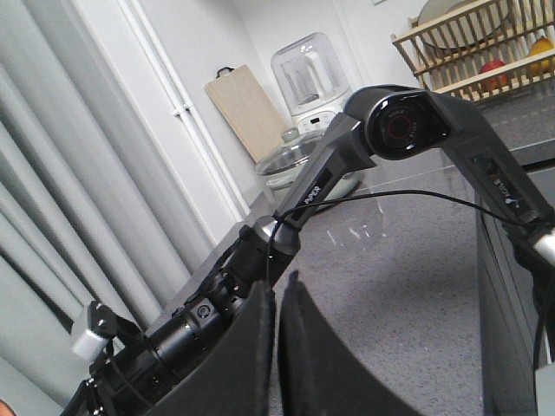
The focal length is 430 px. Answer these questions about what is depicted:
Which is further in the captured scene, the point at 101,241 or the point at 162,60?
the point at 162,60

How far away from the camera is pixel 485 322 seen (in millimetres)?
517

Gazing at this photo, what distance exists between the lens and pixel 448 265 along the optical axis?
633mm

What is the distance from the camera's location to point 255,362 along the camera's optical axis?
2.92 inches

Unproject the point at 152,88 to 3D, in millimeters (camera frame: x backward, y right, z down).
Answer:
(-1046, -307, -248)

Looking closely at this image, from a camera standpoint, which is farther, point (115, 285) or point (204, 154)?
point (204, 154)

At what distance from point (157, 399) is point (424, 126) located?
1.159 ft

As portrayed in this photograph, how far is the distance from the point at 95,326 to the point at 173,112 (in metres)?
0.791

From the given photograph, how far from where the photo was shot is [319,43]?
1.279m

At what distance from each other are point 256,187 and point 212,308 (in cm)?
89.7

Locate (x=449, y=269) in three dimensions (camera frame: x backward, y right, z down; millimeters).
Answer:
(-624, 249, 114)

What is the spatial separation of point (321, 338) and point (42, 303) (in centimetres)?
79.2

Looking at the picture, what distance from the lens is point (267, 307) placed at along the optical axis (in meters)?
0.095

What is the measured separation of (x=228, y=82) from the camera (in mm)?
1313

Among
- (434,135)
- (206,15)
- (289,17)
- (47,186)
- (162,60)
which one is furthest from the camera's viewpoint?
(289,17)

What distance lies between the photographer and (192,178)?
1.097 meters

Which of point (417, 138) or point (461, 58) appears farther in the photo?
point (461, 58)

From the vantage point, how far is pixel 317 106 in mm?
1324

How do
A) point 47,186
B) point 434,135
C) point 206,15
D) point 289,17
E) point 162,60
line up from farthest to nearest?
1. point 289,17
2. point 206,15
3. point 162,60
4. point 47,186
5. point 434,135

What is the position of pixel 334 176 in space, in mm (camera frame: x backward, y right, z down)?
(-424, 56, -14)

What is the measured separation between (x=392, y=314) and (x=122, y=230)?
23.23 inches

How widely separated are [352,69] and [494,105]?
50.8 cm

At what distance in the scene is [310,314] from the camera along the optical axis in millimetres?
93
